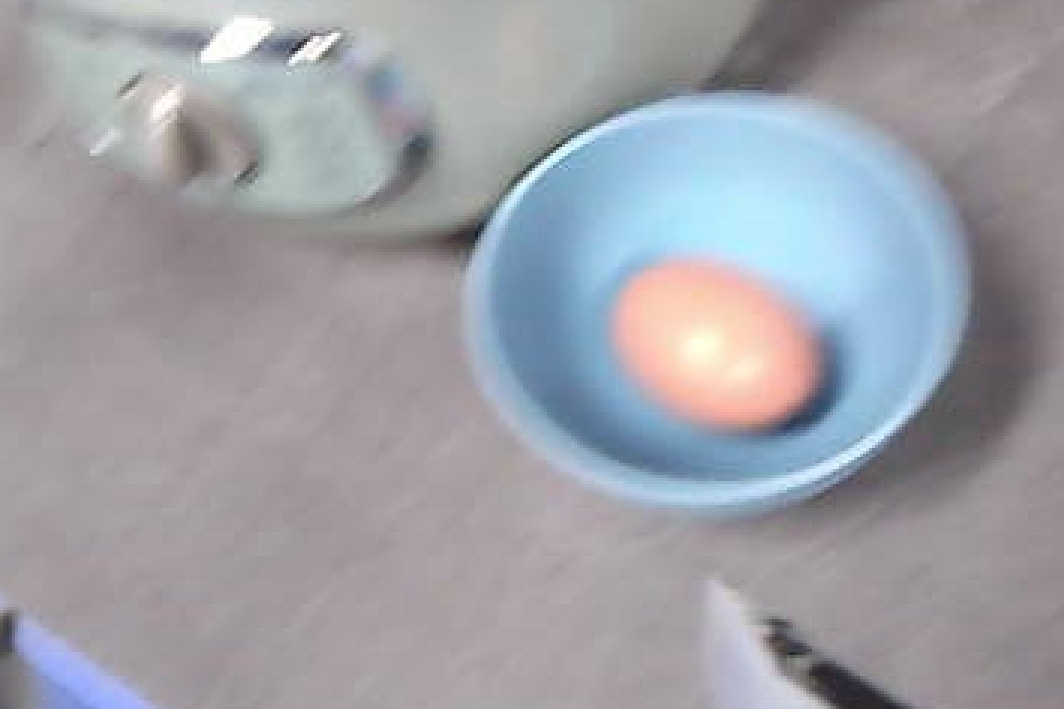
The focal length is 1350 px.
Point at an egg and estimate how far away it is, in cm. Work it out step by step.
Pixel: (704, 340)
Edges: (623, 285), (803, 405)
Size in the image = sqrt((803 - 623)**2 + (405 - 285)**2) = 216 px
Actual size ~ 5.8 cm
Distance from the camera = focal length * actual size / size in the image = 1350 * 5.8 / 216 = 36.2 cm
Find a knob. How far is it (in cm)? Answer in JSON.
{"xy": [190, 139], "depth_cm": 37.1}
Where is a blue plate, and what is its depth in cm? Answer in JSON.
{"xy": [779, 190], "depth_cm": 37.6}
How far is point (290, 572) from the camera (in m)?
0.40
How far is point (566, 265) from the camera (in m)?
0.39
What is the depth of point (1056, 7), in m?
0.42
